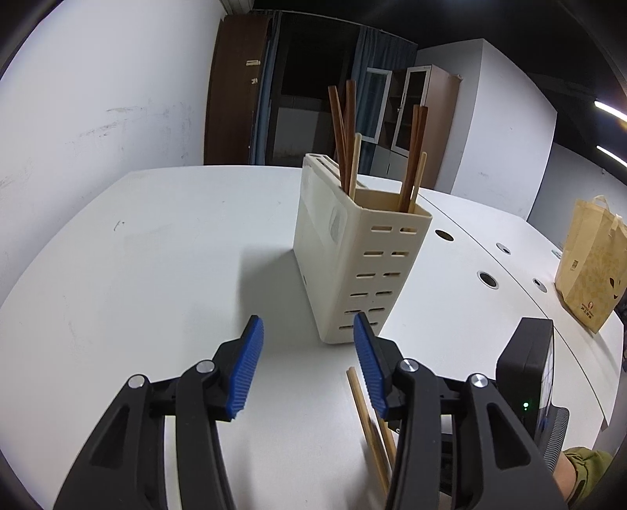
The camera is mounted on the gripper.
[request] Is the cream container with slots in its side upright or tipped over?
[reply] Upright
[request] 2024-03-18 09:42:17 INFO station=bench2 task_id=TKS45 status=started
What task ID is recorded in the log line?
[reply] The task ID is TKS45.
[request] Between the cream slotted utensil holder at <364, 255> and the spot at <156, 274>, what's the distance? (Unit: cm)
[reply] 30.1 centimetres
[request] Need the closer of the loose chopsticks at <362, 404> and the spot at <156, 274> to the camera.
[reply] the loose chopsticks
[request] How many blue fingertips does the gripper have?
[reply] There are two blue fingertips.
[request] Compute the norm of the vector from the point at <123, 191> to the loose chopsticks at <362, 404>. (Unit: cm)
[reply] 80.5 centimetres
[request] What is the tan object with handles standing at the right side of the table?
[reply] It is a paper bag.
